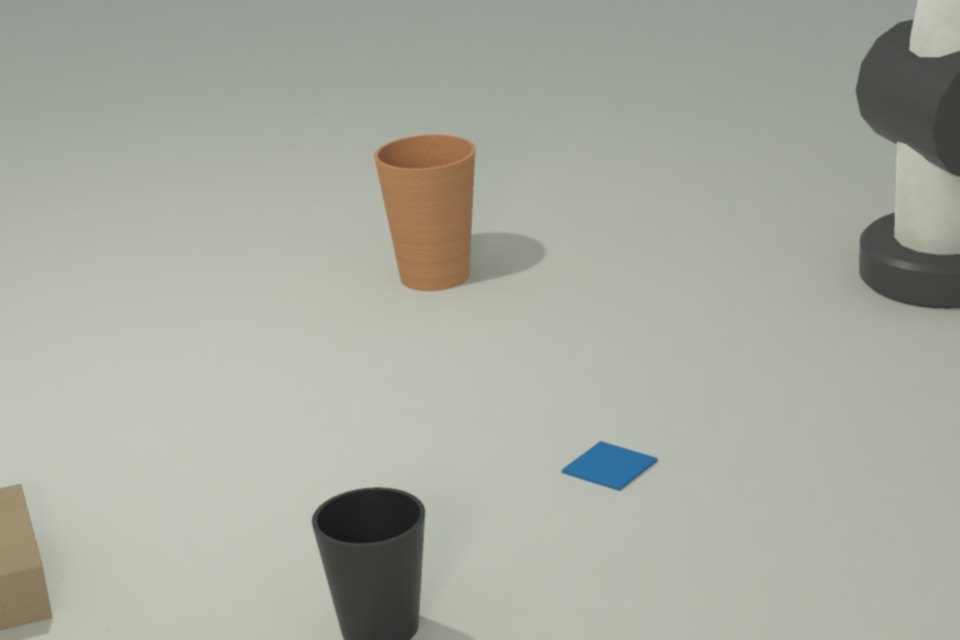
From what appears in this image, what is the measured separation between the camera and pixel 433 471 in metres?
1.30

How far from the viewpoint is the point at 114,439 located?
53.84 inches

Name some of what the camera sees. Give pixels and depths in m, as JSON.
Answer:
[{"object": "tile", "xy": [609, 465], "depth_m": 1.282}]

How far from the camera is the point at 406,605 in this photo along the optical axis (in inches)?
43.41

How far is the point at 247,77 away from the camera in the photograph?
2.12 m

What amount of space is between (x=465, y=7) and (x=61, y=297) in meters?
0.86

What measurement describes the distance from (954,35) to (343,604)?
64.4 cm

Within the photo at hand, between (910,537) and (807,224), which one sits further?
(807,224)

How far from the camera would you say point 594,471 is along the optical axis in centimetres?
127.6

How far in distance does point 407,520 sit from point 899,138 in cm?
55.8

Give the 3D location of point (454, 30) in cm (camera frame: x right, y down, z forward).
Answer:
(-2.9, -33.4, 222.9)

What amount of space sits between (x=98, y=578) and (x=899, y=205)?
0.68 metres

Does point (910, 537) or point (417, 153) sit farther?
point (417, 153)

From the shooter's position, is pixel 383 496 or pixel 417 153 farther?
pixel 417 153

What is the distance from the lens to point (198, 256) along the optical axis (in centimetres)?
166.3

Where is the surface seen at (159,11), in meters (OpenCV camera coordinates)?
(-0.396, -0.381, 2.386)

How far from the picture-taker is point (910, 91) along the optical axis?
56.23 inches

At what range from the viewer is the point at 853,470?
1.26 meters
